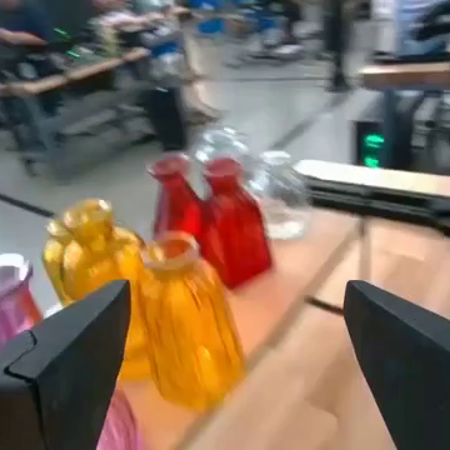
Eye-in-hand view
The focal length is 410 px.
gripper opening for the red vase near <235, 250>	4.9 centimeters.
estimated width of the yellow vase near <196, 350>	5.3 centimeters.
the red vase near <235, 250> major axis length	11.2 centimeters.
